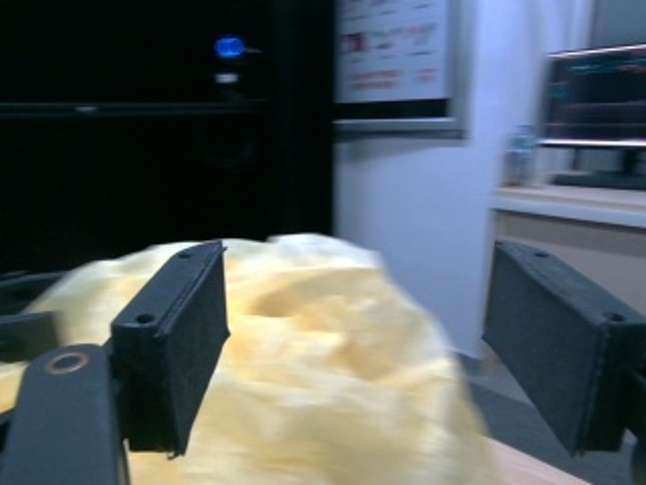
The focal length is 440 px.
Given pixel (204, 348) and pixel (586, 59), return the one closer to the camera.
Options: pixel (204, 348) | pixel (586, 59)
pixel (204, 348)

In terms of depth, which comes first from the camera: pixel (245, 348) or pixel (245, 118)?
Options: pixel (245, 348) | pixel (245, 118)
pixel (245, 348)

Give me the depth of pixel (285, 57).
Options: 0.54 m | 0.91 m | 0.32 m | 1.53 m
1.53 m

Does pixel (49, 188) lie farther from the camera than pixel (582, 360)?
Options: No | Yes
Yes

Let me check the distance from pixel (49, 188) to pixel (204, 348).
Options: 1.36 m | 4.44 m | 8.02 m | 2.45 m
1.36 m

How far is pixel (245, 118) from pixel (285, 57)?
Options: 0.27 m | 0.57 m
0.27 m

